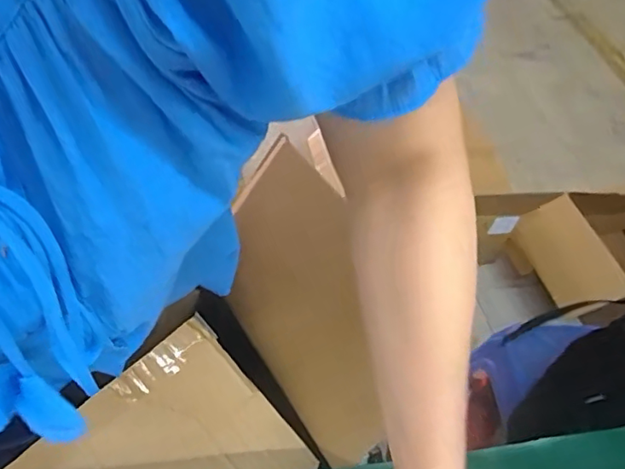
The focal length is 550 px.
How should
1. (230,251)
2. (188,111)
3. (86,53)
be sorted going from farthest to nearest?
1. (230,251)
2. (188,111)
3. (86,53)

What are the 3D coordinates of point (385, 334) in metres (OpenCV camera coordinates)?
(0.043, 0.062, 0.331)

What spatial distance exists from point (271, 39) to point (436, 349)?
0.654 feet

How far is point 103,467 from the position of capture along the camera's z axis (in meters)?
0.448

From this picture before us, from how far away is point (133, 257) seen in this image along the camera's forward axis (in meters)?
0.244

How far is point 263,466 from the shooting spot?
18.71 inches

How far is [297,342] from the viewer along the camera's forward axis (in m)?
0.518

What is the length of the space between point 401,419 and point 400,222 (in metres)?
0.114

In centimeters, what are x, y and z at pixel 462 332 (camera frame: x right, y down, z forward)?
(8.3, 5.8, 31.5)

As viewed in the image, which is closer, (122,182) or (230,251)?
(122,182)

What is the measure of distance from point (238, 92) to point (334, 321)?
0.326m

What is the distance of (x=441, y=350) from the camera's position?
1.016 ft

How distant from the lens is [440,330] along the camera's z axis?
1.025 feet

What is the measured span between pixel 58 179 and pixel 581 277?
1.382 meters

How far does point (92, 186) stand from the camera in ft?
0.680

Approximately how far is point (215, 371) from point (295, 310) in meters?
0.100

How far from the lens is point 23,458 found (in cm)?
44.1

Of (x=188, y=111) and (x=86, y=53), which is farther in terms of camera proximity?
(x=188, y=111)

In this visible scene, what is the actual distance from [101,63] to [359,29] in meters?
0.091

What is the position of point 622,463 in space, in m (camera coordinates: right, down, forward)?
(0.276, 0.208, 0.494)

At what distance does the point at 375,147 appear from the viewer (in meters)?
0.334

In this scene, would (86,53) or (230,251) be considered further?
(230,251)

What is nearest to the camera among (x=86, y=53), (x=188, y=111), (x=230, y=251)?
(x=86, y=53)
